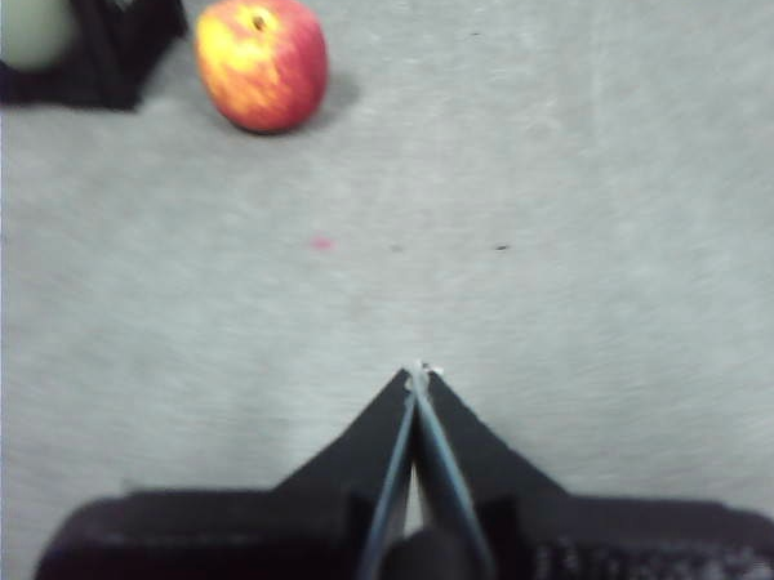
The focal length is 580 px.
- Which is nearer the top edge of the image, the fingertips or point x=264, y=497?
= The fingertips
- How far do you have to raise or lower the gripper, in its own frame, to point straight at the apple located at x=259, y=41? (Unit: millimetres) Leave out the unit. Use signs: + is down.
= -73
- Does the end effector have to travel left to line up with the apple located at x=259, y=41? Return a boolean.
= True
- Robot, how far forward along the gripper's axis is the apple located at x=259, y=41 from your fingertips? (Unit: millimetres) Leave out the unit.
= 215
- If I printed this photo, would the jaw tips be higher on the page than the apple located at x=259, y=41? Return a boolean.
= False
